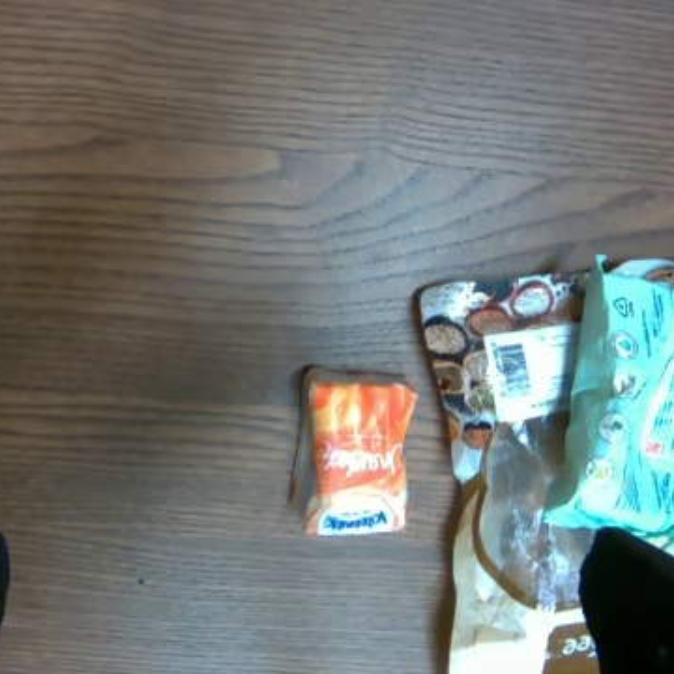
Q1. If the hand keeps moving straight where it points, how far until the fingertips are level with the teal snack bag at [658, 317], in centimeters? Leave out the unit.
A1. 16.9

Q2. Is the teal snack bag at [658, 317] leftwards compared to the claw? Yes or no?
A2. no

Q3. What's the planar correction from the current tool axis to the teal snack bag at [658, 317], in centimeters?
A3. 16.1 to the right and 3.5 down

